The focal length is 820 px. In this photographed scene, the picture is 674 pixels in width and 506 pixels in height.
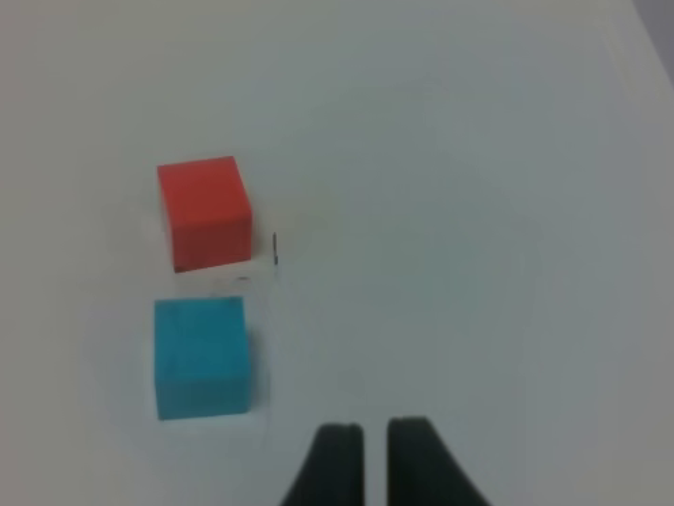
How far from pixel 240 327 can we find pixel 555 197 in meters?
0.226

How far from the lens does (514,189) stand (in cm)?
49.6

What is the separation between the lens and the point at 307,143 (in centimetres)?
49.8

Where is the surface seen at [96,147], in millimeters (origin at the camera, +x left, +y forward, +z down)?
(137, 473, -60)

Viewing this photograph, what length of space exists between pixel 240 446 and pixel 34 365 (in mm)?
103

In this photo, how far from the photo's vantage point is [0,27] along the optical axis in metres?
0.524

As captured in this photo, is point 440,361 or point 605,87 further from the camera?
point 605,87

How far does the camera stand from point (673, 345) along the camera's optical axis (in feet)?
1.441

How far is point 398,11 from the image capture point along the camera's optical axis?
591 millimetres

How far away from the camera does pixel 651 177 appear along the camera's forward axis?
0.518 meters

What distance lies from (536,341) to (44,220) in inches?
10.43

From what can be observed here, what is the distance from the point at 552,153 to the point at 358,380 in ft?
0.696

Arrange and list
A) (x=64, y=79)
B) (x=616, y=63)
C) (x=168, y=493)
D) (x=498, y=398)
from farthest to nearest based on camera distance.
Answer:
1. (x=616, y=63)
2. (x=64, y=79)
3. (x=498, y=398)
4. (x=168, y=493)

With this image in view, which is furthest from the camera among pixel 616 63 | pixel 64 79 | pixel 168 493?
pixel 616 63

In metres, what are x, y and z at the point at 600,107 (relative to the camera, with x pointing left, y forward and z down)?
(-0.175, 0.553, -0.097)

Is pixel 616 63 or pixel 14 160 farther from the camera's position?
pixel 616 63

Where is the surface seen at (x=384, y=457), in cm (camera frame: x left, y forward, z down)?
(-2.2, 37.8, 9.4)

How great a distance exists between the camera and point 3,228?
0.430 m

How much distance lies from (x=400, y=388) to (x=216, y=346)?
9.6 centimetres

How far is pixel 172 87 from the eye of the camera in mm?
512

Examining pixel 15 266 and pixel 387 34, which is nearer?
pixel 15 266

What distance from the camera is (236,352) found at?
1.187 ft

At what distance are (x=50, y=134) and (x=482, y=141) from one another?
258 millimetres
